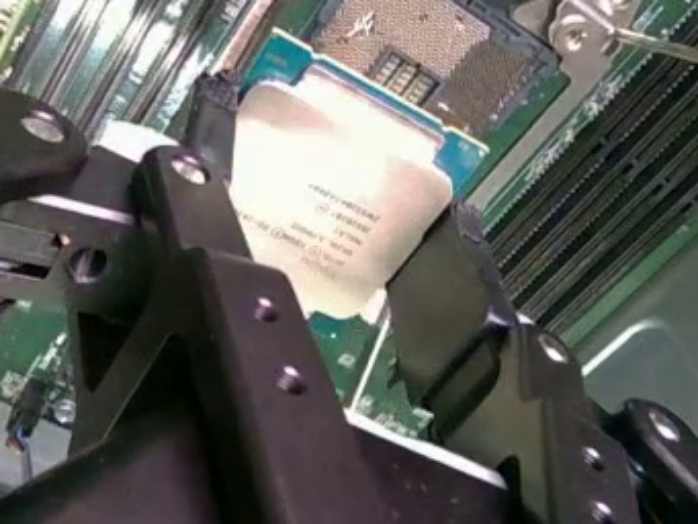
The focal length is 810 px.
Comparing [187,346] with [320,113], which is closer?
[187,346]

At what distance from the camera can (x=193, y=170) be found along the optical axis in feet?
0.371

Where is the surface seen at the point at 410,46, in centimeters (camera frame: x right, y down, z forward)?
(1.3, -4.8, 17.9)

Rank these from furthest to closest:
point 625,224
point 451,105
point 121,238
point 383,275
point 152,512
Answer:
point 625,224
point 451,105
point 383,275
point 121,238
point 152,512

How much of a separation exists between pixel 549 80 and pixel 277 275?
0.118 meters

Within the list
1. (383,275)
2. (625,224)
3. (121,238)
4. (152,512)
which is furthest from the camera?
(625,224)

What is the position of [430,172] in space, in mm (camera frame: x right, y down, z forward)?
(15, -16, 150)

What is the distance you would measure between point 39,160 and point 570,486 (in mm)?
72

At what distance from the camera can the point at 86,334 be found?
0.354 feet

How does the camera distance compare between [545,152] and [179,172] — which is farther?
[545,152]

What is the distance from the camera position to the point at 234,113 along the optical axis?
13.4 centimetres

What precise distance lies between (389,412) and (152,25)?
136 mm

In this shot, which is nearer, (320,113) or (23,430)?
(320,113)

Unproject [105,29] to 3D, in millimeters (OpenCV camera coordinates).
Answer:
(-53, -51, 171)

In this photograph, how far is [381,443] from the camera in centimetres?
9.1

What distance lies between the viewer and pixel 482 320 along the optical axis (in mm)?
131

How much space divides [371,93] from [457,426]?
0.058 metres

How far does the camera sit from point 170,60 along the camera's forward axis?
177mm

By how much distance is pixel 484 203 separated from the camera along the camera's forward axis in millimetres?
206

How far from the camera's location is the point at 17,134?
0.098m

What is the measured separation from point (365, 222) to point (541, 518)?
7.5 centimetres

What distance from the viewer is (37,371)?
0.230m
